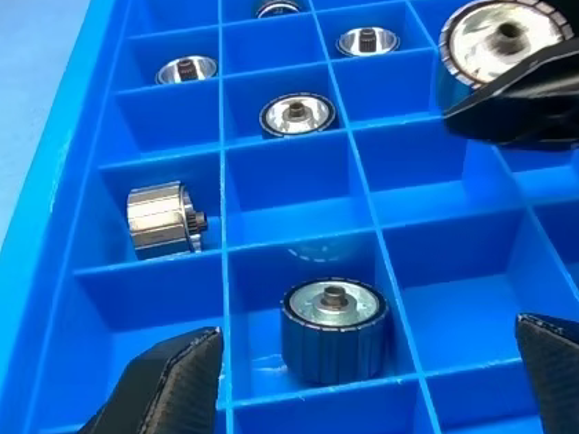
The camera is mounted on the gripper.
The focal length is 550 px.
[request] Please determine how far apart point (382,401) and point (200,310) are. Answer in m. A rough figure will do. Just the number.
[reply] 0.08
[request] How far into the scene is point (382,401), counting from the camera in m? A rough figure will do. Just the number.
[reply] 0.14
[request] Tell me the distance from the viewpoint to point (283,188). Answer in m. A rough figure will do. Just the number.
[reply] 0.23
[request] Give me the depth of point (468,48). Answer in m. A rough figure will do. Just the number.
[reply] 0.15
